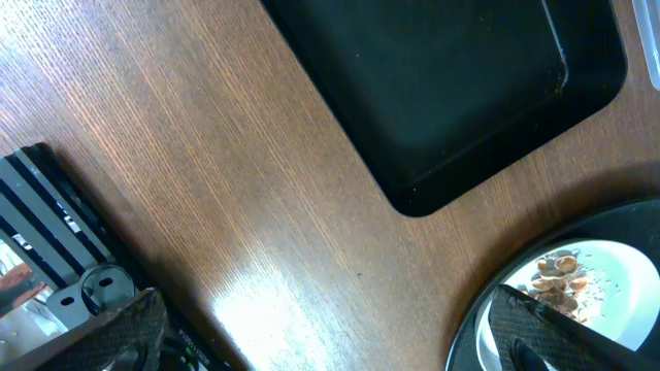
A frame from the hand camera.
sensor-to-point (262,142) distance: 27 cm.
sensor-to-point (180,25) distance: 23 cm.
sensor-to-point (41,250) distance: 25 cm.
